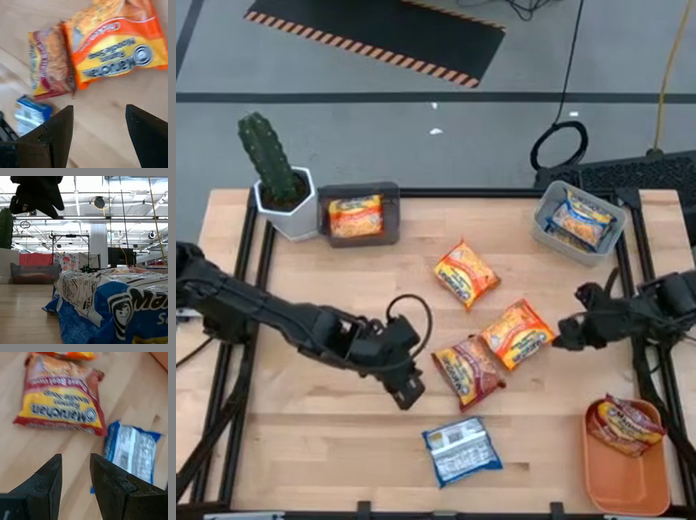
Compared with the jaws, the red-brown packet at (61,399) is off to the left.
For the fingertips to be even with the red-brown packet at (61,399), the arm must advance 0.12 m.
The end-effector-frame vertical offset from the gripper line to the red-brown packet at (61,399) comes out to 0.03 m up.
